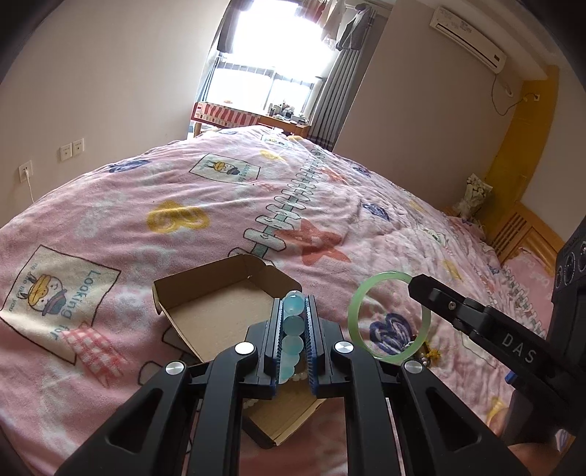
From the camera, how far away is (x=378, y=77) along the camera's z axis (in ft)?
4.535

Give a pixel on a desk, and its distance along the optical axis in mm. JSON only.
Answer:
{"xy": [292, 127], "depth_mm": 1807}

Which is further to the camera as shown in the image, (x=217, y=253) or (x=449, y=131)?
(x=449, y=131)

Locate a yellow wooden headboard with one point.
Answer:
(527, 238)

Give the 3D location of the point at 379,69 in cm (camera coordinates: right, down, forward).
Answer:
(75.0, -155.8, 134.1)

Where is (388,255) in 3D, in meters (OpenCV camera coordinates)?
(0.265, 0.008, 0.578)

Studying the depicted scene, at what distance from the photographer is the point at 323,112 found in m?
2.089

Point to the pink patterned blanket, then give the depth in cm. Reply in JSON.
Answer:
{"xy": [183, 205], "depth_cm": 41.7}

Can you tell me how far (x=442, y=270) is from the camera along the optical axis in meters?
0.640

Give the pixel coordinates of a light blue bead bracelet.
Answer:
(292, 330)

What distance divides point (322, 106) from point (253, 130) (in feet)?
4.680

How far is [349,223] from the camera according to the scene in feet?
2.051

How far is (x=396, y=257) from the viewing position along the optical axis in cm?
58.7

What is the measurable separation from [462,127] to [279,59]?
7.022 feet

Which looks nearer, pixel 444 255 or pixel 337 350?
pixel 337 350

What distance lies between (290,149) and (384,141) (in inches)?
44.52

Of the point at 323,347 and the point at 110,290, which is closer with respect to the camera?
the point at 323,347

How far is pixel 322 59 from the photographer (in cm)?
180.1

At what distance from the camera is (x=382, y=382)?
0.208 ft

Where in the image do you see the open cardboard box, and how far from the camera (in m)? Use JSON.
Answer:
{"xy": [216, 311], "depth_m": 0.267}

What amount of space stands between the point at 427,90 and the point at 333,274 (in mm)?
2040

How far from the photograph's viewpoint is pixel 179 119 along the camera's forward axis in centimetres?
154.4
